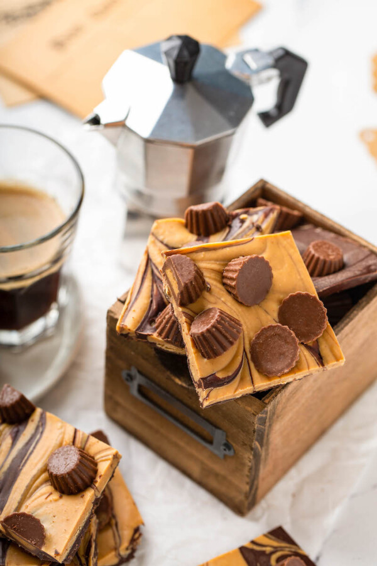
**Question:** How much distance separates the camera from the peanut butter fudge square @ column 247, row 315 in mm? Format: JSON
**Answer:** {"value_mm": 499}

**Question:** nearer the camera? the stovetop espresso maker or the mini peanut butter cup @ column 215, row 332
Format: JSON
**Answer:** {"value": "mini peanut butter cup"}

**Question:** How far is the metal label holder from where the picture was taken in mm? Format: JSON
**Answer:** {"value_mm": 544}

